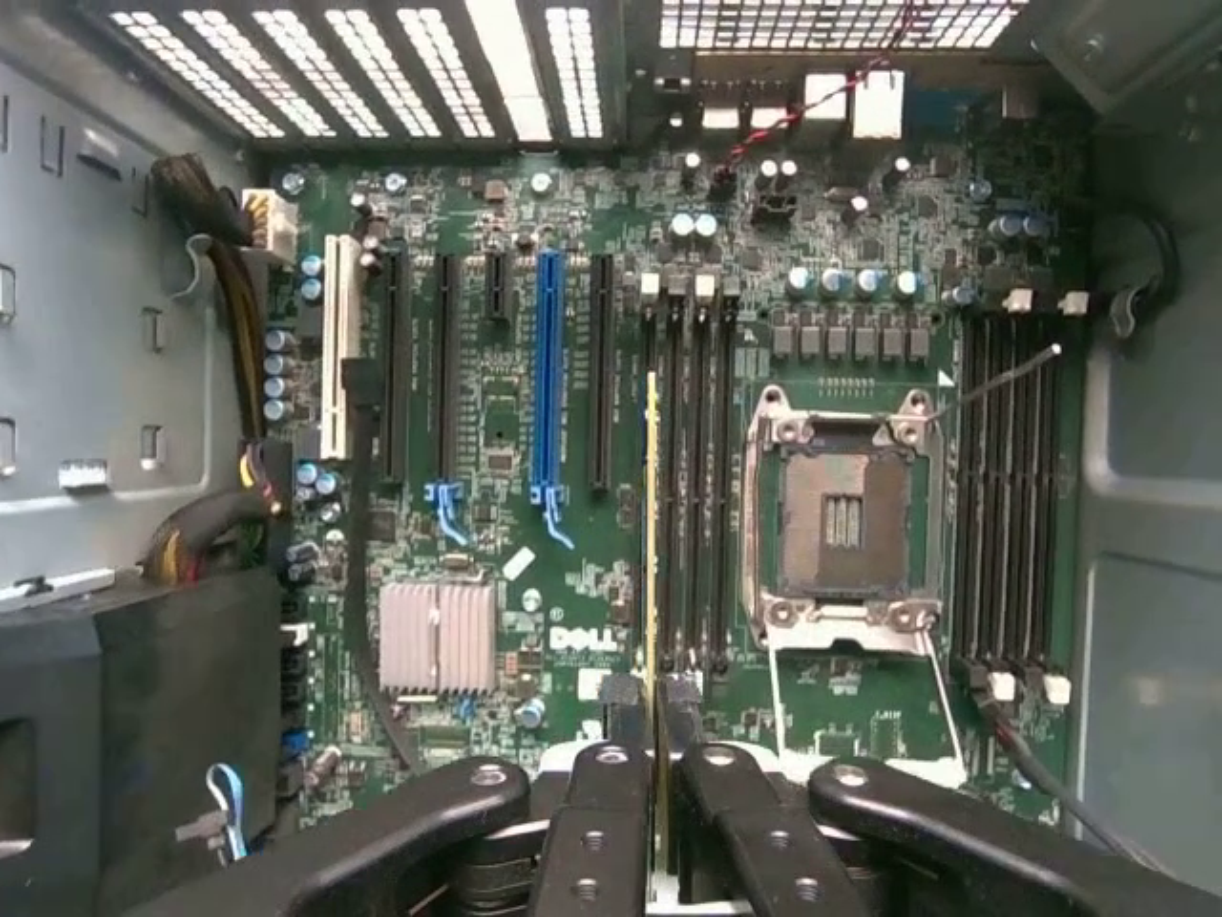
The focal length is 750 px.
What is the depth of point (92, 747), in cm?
18.9
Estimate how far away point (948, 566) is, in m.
0.29
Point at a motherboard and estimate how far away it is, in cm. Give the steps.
Location: (732, 419)
Edge pixels: (297, 461), (1077, 459)
Size in the image = √((1077 - 297)² + (461 - 459)²) = 780 px
Physical size ≈ 31.0 cm
Depth = focal length × physical size / size in the image = 750 × 31.0 / 780 = 29.8 cm
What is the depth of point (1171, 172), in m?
0.25
